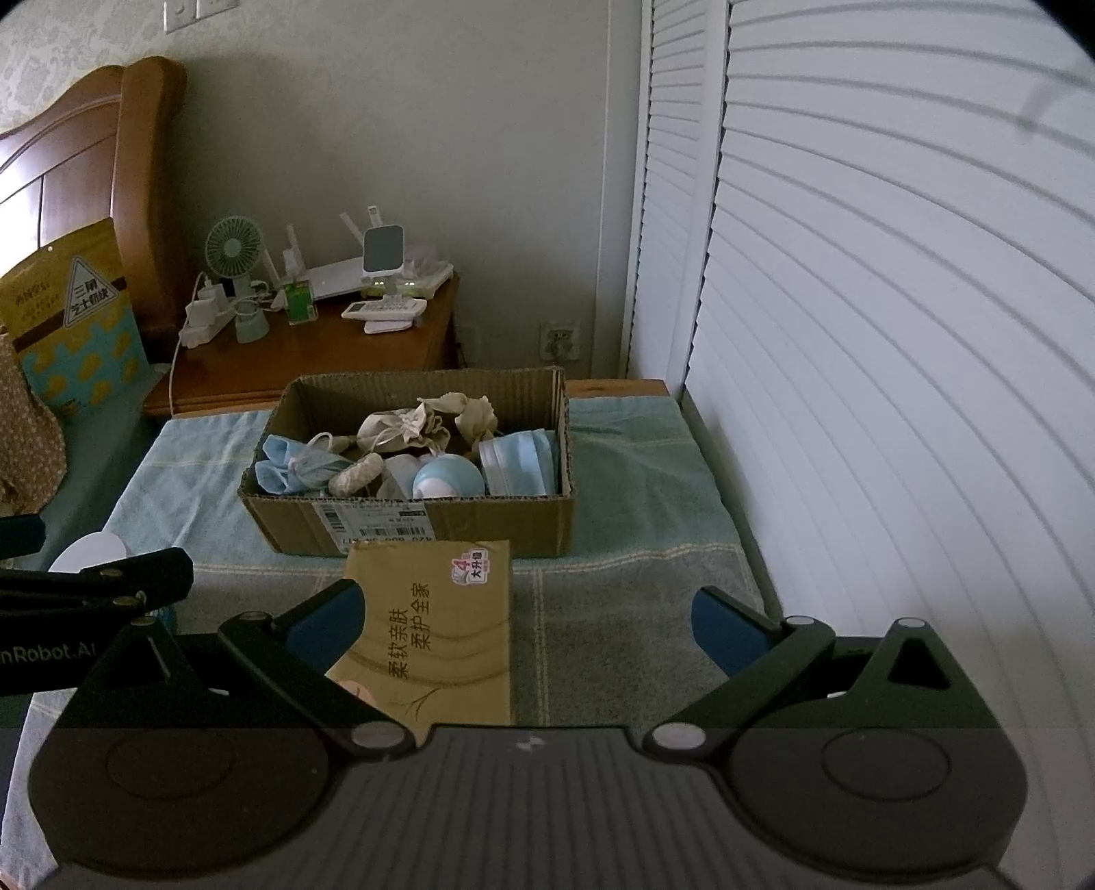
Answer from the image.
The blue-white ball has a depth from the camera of 12.7 inches.
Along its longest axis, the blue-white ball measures 1.7 inches.
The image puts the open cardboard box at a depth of 12.8 inches.
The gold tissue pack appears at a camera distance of 9.6 inches.
